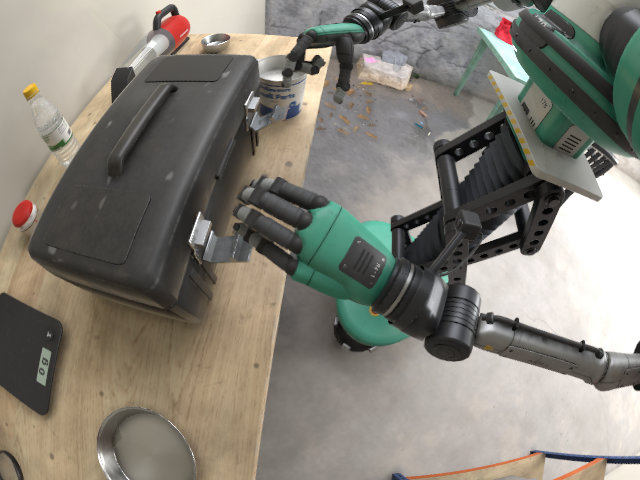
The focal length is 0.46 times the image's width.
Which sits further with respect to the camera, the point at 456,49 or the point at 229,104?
the point at 456,49

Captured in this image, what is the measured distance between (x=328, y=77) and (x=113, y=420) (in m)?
2.482

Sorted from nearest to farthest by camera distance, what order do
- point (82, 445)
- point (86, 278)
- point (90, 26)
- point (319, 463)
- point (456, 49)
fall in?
point (86, 278), point (82, 445), point (90, 26), point (319, 463), point (456, 49)

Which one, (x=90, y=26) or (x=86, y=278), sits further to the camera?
(x=90, y=26)

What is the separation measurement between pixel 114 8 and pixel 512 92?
1.053 m

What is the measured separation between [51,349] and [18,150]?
453 millimetres

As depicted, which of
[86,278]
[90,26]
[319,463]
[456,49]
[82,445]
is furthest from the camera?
[456,49]

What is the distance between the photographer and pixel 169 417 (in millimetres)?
315

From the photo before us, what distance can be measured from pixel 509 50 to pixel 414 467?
8.926 ft

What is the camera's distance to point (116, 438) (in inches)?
10.79

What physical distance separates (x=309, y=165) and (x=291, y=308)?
84.6 centimetres

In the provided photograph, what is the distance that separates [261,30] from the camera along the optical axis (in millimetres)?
2001

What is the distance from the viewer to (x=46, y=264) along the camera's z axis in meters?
0.224

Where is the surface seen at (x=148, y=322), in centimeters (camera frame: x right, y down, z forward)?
(-25.4, 12.2, 37.1)

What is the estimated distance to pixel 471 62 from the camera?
76.60 inches

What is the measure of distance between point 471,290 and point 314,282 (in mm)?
160

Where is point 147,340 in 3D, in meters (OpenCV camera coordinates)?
(-0.251, 0.146, 0.359)

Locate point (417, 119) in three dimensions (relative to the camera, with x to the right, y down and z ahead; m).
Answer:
(0.746, -0.923, 2.031)

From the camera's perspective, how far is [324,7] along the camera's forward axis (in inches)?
73.41

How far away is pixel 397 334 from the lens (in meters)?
1.041

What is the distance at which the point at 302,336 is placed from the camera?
1.251 meters

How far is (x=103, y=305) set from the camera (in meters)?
0.369
